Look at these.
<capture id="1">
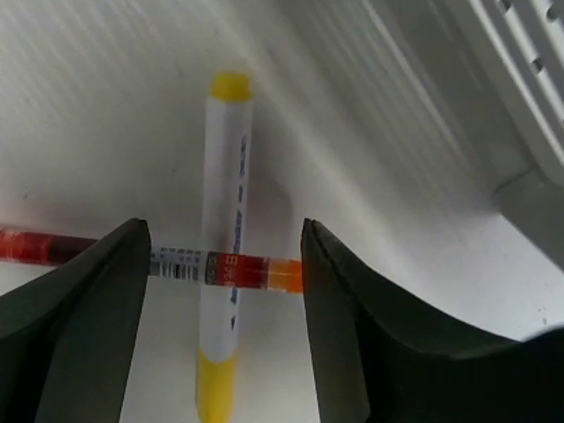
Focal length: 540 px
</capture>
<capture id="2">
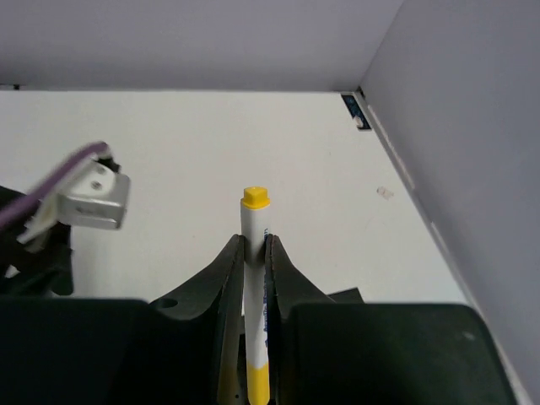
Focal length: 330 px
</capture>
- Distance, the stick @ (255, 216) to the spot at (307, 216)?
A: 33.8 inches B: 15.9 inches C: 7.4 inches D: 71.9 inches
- B
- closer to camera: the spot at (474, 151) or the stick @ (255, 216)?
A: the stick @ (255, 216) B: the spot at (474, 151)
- A
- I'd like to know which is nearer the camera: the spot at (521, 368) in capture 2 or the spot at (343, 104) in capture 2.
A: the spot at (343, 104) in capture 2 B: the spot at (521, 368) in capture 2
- B
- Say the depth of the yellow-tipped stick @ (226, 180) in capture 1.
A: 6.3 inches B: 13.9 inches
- A
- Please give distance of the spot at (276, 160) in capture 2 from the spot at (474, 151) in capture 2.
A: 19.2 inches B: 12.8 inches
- B
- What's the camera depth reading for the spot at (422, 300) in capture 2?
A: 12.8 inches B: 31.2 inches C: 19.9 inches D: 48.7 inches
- C
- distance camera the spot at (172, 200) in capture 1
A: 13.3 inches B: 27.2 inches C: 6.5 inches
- C
